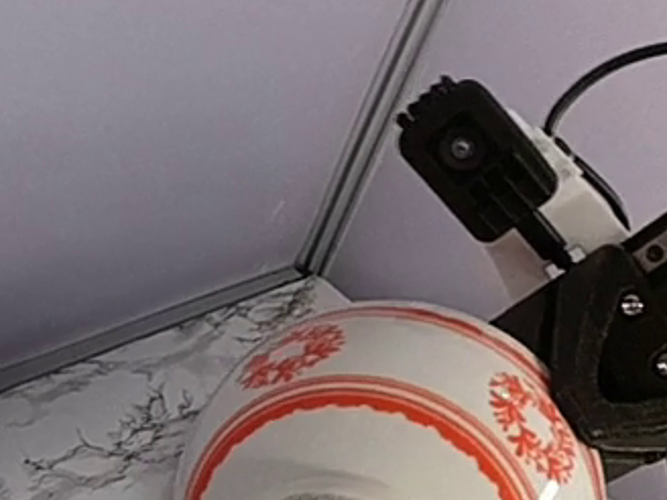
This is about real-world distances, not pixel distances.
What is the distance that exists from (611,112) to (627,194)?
86mm

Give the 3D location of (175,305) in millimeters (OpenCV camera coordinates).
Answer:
(-165, 57, 707)

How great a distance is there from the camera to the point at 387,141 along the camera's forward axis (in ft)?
2.674

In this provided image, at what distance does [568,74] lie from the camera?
2.240ft

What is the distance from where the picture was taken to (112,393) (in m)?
0.566

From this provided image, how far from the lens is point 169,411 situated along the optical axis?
57.3cm

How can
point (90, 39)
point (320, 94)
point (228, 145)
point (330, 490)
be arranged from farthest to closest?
point (320, 94)
point (228, 145)
point (90, 39)
point (330, 490)

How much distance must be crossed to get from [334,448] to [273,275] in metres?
0.715

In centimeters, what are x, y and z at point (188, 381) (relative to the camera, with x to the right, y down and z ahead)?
(-13.4, 11.9, 61.5)

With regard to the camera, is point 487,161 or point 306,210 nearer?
point 487,161

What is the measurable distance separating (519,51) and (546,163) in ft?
1.755

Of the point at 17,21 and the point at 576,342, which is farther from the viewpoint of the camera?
the point at 17,21

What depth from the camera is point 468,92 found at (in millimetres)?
218

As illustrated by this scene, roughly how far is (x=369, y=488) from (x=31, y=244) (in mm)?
469

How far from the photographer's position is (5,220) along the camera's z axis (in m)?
0.478

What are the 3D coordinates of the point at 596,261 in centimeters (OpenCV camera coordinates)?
(7.9, 0.3, 19.6)

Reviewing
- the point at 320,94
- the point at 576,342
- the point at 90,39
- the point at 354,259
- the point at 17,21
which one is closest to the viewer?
the point at 576,342

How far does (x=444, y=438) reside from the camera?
126mm

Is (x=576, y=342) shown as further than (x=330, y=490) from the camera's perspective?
Yes

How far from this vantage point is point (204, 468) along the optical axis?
140 millimetres

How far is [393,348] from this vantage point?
5.63 inches

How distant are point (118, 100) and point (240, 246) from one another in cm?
28.4

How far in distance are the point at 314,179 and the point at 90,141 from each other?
1.139ft
